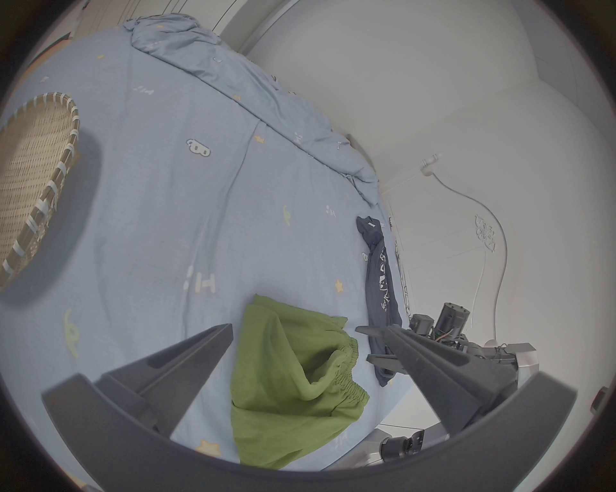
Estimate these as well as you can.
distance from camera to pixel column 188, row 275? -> approximately 0.192 metres
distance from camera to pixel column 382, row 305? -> approximately 0.590 metres
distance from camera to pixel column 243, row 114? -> approximately 0.387 metres
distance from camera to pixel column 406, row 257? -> approximately 0.953 metres
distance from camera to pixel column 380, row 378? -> approximately 0.412 metres
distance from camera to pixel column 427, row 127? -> approximately 1.119 metres
